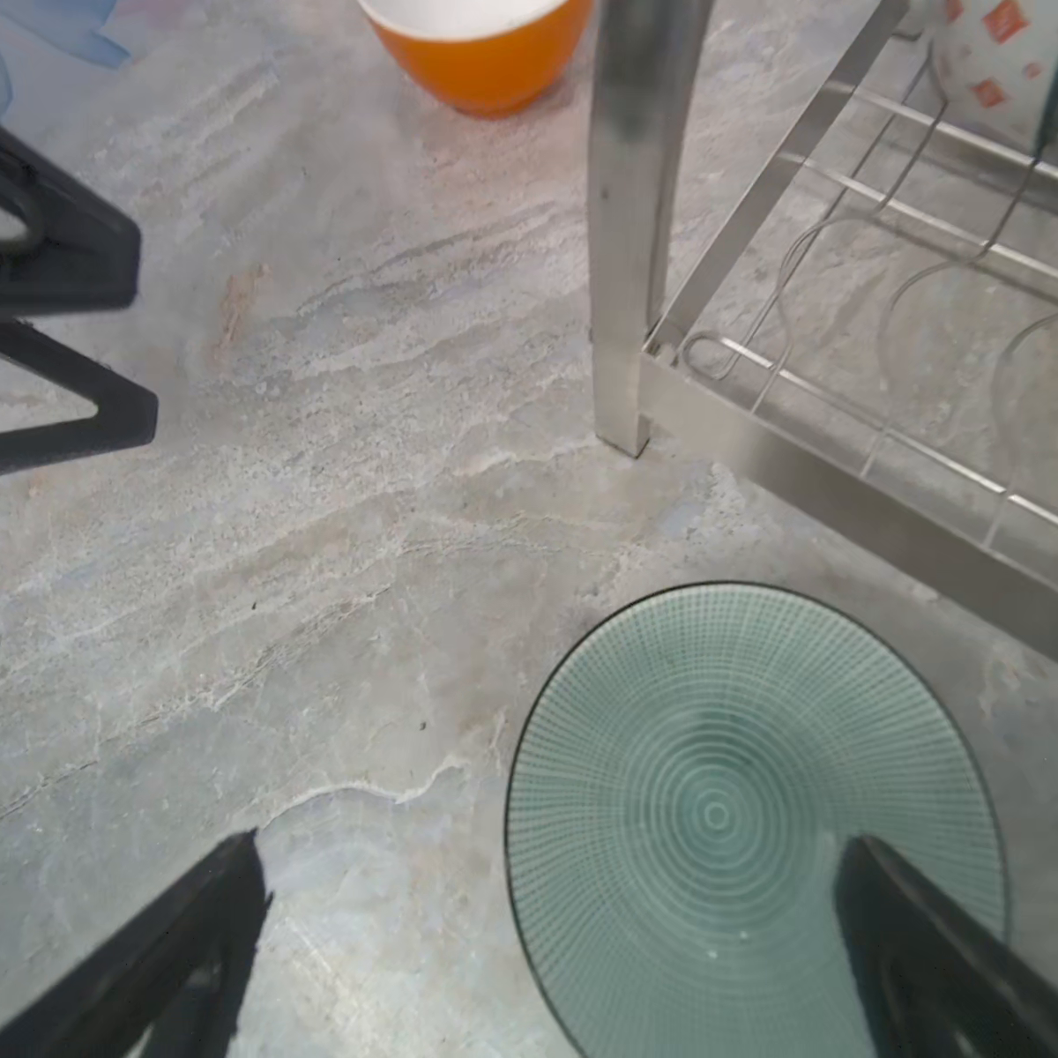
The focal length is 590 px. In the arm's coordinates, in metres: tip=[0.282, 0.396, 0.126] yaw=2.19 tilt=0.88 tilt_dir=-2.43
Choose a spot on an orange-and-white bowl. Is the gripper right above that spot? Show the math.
Orange-and-white bowl: at (480, 45)
Spot straight below the gripper: (579, 834)
Offset right in the picture ≈ -0.033 m
Offset up in the picture ≈ 0.288 m
Picture right, in the arm's axes = (cos(yaw), sin(yaw)) = (cos(2.19), sin(2.19)) = (-0.580, 0.814)
Picture up, in the arm's axes = (-sin(yaw), cos(yaw)) = (-0.814, -0.580)
Move = offset right × picture right + offset up × picture up = -0.033 × (-0.580, 0.814) + 0.288 × (-0.814, -0.580) = (-0.215, -0.194) m
New position = tip + move = (0.282, 0.396) + (-0.215, -0.194) = (0.067, 0.202) m
Length of the move = √((-0.215)² + (-0.194)²) = 0.290 m
Lined up (within 0.02 m)? 0.290 ≥ 0.02, so no
